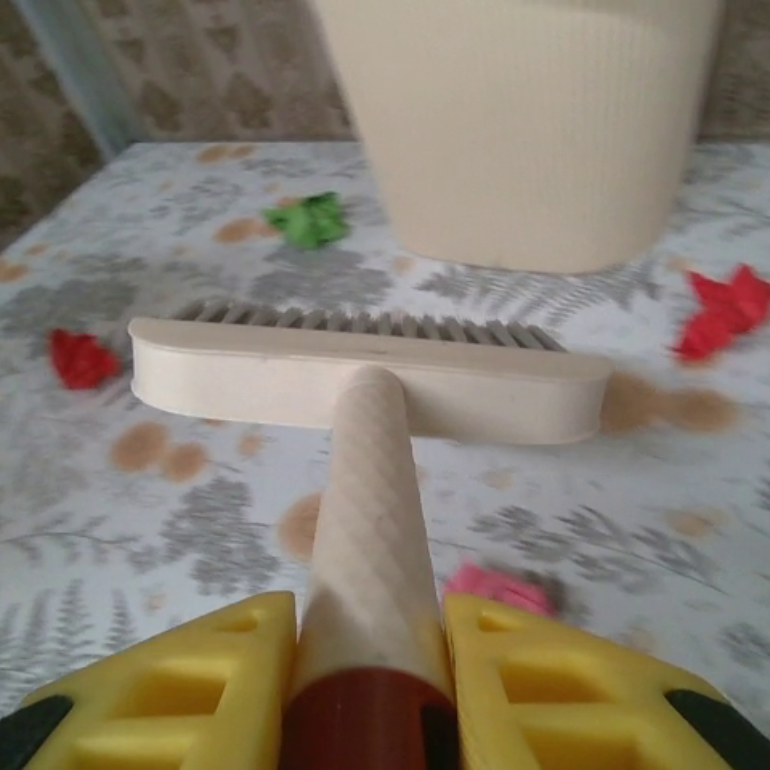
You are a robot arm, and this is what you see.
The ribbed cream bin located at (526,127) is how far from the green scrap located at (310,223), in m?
Just about 0.204 m.

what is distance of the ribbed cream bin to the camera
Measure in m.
Somewhere near 0.339 m.

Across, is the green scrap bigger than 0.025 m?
Yes.

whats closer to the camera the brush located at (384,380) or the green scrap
The nearer one is the brush.

